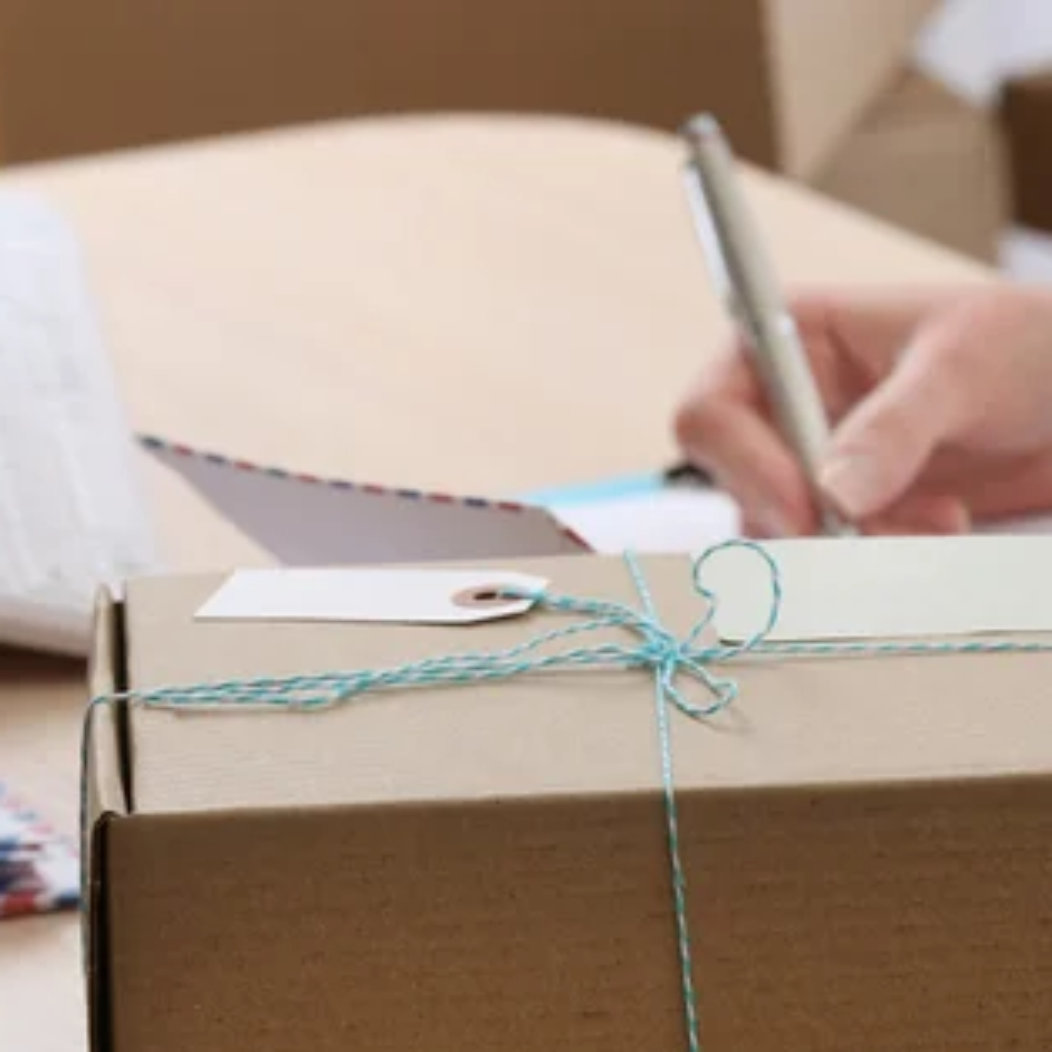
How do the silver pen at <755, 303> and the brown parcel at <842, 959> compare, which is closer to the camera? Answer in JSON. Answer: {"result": "brown parcel"}
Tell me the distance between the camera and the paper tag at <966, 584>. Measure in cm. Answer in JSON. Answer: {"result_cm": 93.8}
